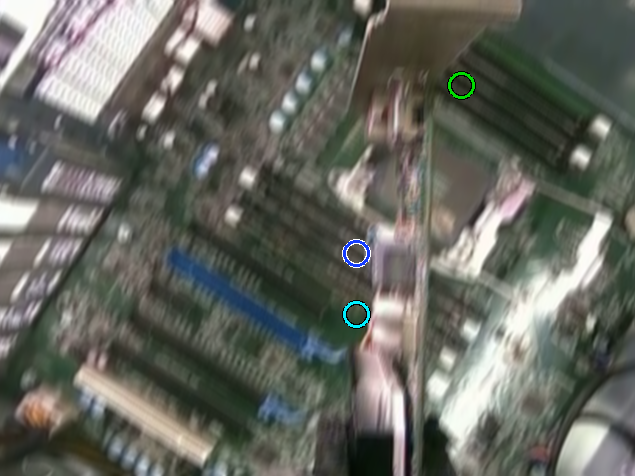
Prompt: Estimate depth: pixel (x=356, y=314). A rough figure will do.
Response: Around 0.35 metres

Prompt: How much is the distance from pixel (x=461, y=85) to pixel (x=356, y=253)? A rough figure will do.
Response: Around 0.11 metres

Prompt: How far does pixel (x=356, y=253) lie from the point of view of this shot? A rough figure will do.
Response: Around 0.35 metres

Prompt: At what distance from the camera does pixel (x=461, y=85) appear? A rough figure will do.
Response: Around 0.35 metres

